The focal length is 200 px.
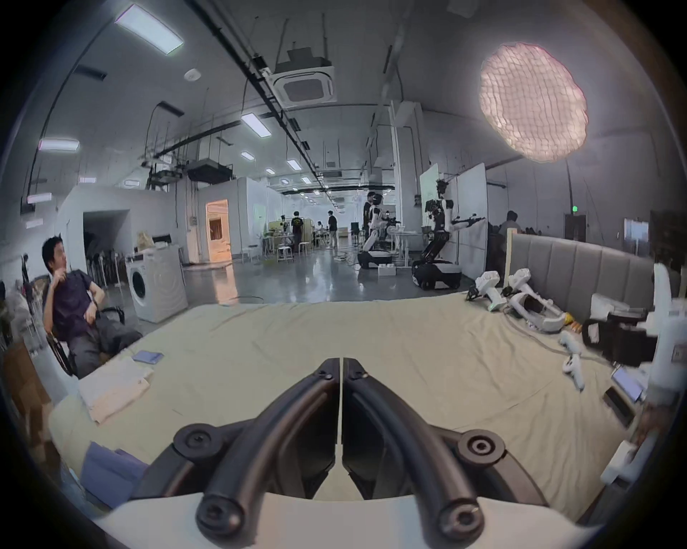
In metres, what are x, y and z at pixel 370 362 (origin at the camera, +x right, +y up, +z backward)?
(0.078, -0.254, -0.550)

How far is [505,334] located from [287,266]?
4.814 metres

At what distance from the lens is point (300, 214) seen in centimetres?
692.5

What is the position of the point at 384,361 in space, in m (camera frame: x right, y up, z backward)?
(0.117, -0.252, -0.551)

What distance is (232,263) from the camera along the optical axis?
565.0 cm

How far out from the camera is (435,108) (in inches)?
185.68

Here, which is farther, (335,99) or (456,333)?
(335,99)

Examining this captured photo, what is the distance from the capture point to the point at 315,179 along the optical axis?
712.9 cm

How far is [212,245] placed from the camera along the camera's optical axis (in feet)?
20.862

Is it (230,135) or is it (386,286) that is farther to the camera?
(230,135)

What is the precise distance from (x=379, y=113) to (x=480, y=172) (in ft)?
14.608

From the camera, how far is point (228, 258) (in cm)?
647.5

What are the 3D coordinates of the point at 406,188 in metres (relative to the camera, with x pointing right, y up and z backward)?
(1.841, 2.576, -5.465)

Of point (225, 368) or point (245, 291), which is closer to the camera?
point (225, 368)

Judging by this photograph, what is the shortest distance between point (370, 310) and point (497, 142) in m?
8.568

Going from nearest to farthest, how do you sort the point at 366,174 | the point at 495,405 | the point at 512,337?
the point at 495,405, the point at 512,337, the point at 366,174

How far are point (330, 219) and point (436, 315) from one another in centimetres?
616.3

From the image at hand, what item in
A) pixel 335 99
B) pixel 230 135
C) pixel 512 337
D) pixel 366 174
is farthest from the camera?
pixel 366 174

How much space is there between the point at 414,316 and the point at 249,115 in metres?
4.534

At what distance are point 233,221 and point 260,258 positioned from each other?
1769 millimetres

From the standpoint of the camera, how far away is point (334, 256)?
5834 mm

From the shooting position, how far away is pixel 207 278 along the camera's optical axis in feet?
13.218

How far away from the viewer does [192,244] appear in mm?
5782
